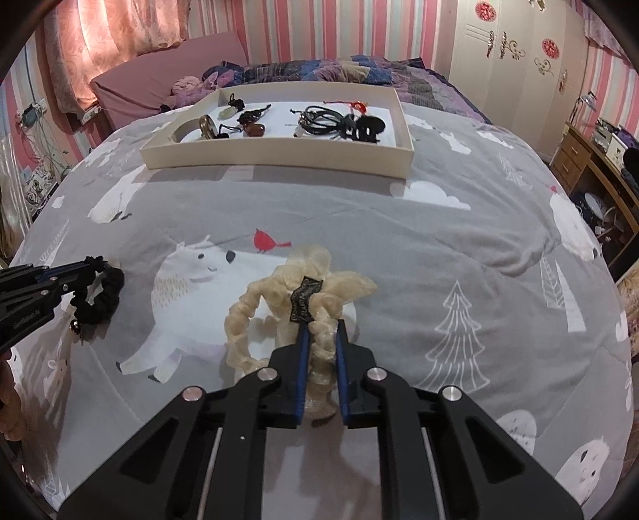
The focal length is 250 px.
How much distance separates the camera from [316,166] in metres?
0.229

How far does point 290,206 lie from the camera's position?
19.9 cm

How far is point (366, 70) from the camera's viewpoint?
1099 mm

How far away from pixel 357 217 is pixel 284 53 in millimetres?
3018

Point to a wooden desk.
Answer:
(587, 168)

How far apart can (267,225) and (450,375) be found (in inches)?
6.52

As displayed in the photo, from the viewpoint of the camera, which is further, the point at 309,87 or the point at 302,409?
the point at 309,87

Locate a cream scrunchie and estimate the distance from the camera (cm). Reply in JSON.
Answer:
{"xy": [272, 304], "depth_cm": 12.7}

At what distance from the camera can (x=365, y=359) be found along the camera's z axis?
90 millimetres

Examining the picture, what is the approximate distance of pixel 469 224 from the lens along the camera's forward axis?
7.40 inches

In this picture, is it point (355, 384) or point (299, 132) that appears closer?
point (355, 384)

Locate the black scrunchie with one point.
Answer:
(104, 296)

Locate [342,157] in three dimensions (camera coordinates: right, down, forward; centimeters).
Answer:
(2.1, -9.9, 21.5)

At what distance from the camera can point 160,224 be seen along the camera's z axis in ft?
0.633

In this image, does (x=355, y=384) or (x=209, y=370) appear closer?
(x=355, y=384)

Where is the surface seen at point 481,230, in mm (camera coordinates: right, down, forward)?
(143, -29, 183)

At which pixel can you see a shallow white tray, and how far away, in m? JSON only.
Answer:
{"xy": [276, 158], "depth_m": 0.227}

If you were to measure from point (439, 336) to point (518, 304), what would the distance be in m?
0.081

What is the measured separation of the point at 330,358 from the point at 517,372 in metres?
0.133

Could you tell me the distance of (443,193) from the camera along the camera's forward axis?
0.212 m

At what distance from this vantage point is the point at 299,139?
0.206m
